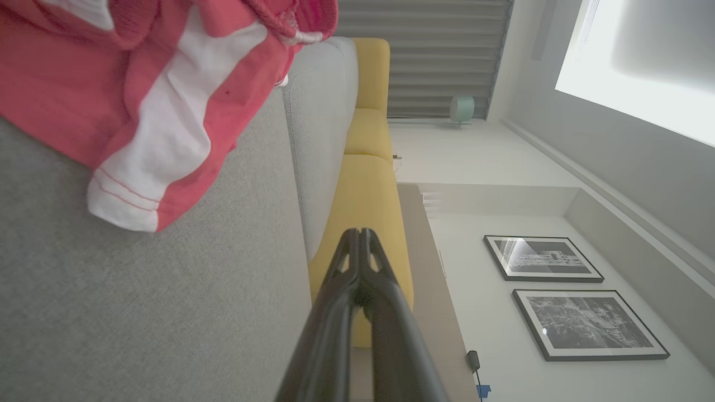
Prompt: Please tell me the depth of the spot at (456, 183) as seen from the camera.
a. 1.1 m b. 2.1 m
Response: b

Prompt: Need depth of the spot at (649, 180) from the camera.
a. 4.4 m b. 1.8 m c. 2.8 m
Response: b

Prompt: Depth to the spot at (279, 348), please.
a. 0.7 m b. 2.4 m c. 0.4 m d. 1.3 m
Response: c

